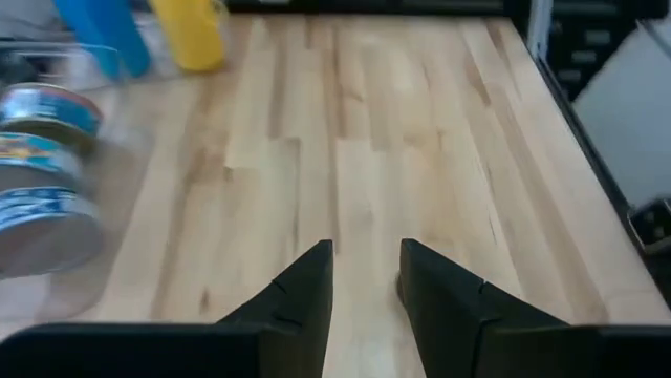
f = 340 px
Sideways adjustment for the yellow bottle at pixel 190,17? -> Left 7.7 in.
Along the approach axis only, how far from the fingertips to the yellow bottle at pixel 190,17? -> 14.6 in.
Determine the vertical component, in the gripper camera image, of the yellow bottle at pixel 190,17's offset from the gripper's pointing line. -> Up 4.6 in.
